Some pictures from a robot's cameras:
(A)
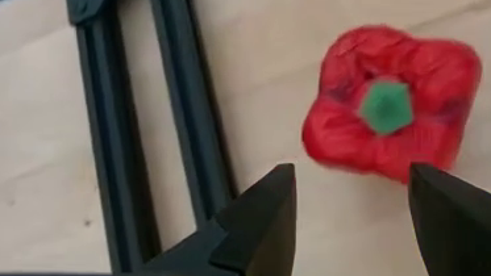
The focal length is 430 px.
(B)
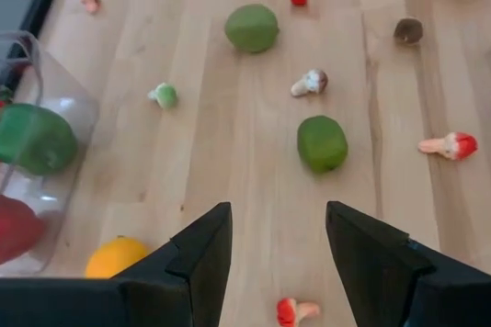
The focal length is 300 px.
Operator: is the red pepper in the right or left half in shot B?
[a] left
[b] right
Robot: a
